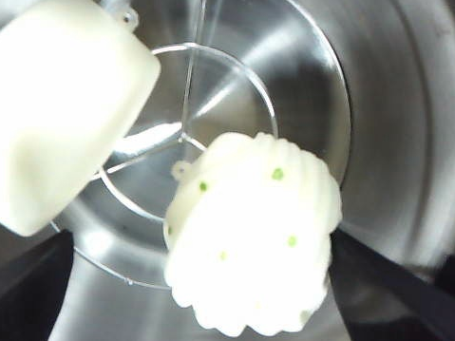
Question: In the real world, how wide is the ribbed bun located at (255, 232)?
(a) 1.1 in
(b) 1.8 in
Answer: b

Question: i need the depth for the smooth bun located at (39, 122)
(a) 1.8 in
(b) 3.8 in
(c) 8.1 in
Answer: b

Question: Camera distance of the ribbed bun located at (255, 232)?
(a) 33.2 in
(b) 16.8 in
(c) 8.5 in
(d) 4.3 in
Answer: d

